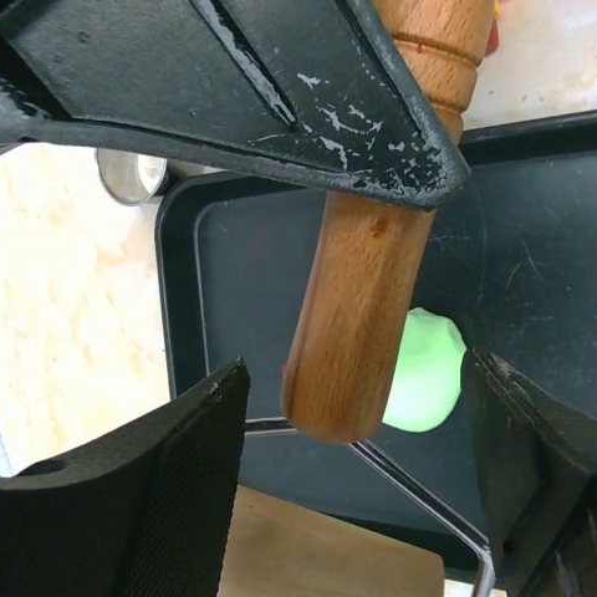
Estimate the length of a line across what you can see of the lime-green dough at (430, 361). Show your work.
Actual size ~ 6.8 cm
Edges: (415, 431), (441, 316)
Size in pixels = sqrt((441 - 415)**2 + (431 - 316)**2) = 118 px
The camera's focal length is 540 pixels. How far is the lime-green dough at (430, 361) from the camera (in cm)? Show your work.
Depth = focal length * actual size / size in pixels = 540 * 6.8 / 118 = 31.1 cm
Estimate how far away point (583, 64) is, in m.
0.264
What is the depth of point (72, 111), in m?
0.094
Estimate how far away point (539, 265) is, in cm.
28.3
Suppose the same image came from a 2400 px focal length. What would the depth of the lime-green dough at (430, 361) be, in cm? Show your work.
Depth = focal length * actual size / size in pixels = 2400 * 6.8 / 118 = 138.3 cm
